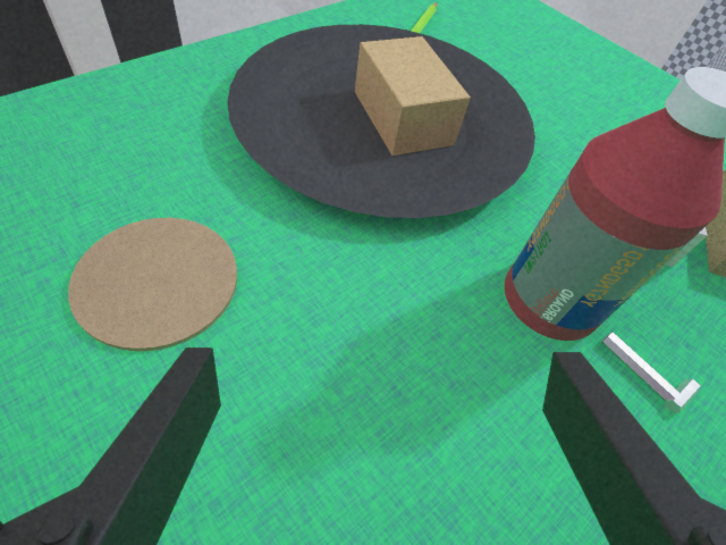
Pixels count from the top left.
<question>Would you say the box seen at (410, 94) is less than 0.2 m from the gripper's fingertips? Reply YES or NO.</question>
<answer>NO.</answer>
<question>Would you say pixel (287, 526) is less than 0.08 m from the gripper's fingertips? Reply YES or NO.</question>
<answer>NO.</answer>
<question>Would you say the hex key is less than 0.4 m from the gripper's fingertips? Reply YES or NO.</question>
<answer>YES.</answer>
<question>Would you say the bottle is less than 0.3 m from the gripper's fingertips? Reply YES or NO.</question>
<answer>YES.</answer>
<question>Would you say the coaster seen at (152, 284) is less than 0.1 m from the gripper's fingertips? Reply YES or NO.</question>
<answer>NO.</answer>
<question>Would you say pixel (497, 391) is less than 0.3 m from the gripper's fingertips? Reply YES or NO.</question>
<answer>YES.</answer>
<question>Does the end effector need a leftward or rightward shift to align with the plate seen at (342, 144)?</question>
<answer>Left.</answer>
